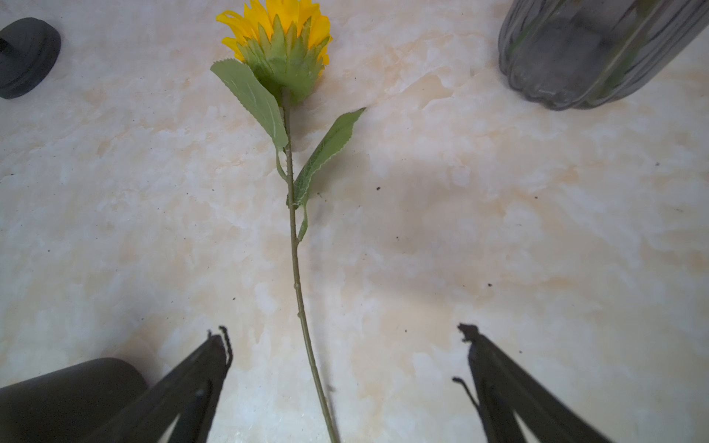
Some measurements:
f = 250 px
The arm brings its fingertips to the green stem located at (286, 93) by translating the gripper 0.050 m left, 0.079 m up and 0.156 m forward.
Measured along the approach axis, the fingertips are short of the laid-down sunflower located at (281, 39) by 0.140 m.
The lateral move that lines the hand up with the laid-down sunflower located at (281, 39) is 0.046 m left.
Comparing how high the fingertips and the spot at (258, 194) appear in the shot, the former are lower.
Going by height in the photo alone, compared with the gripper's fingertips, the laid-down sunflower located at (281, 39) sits higher.
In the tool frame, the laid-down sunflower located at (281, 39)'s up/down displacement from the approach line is 0.111 m up.
